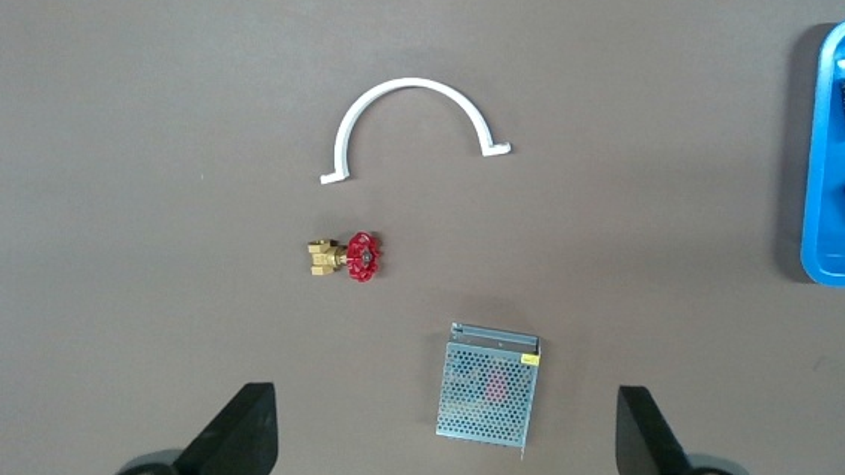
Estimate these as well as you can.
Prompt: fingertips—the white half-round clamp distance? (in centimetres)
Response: 43.5 cm

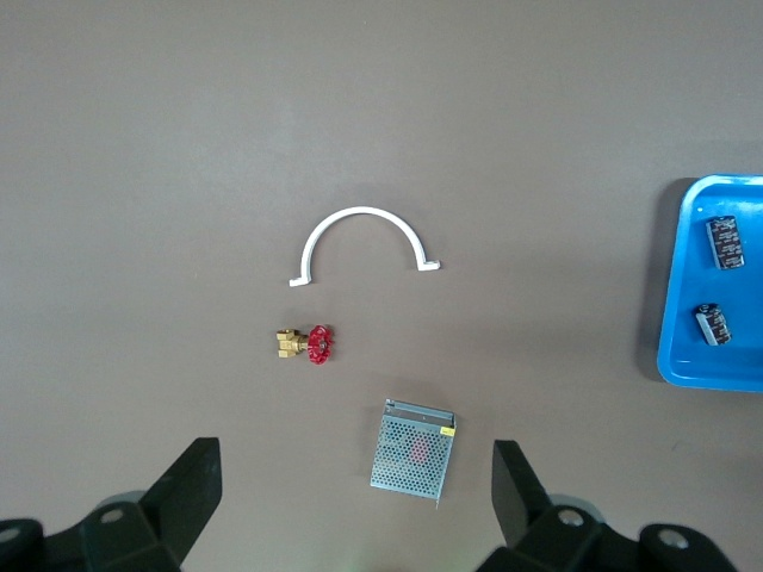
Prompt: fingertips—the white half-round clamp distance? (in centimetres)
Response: 44.2 cm

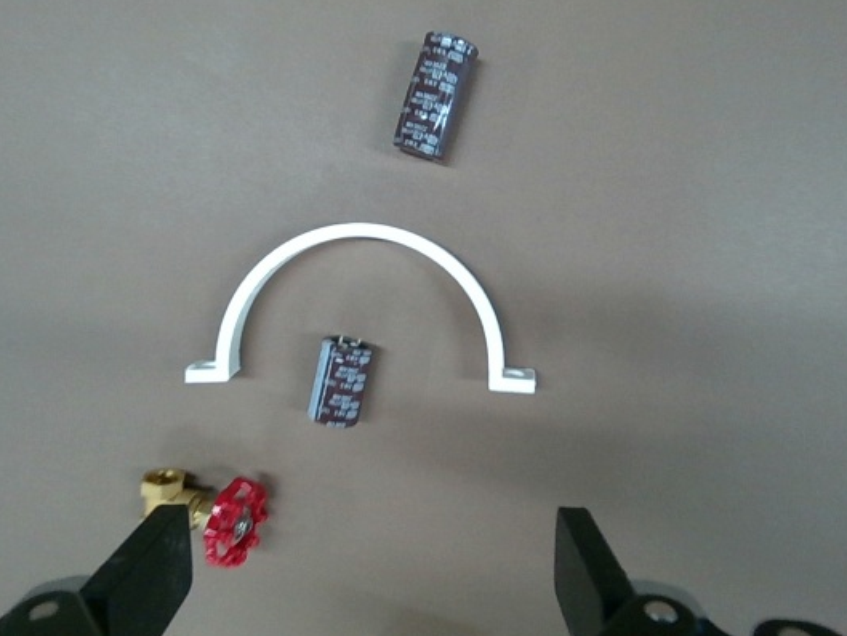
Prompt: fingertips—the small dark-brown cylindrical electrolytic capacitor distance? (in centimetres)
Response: 24.5 cm

